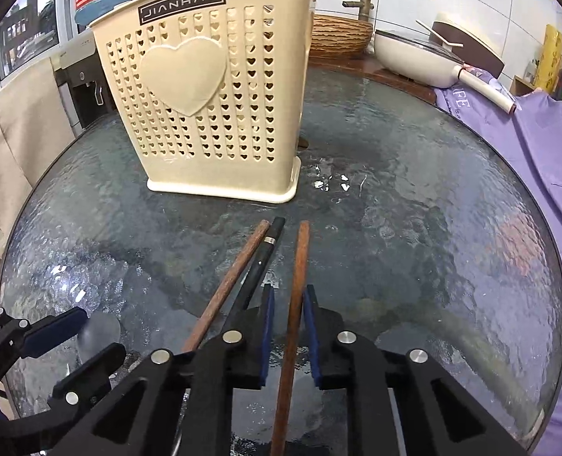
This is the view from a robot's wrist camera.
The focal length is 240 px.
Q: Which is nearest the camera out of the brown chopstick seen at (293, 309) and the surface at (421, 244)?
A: brown chopstick seen at (293, 309)
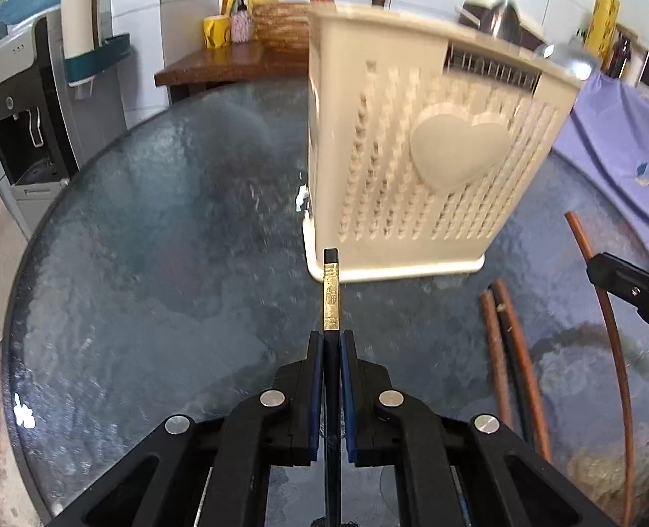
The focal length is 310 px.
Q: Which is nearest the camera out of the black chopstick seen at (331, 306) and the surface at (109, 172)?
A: black chopstick seen at (331, 306)
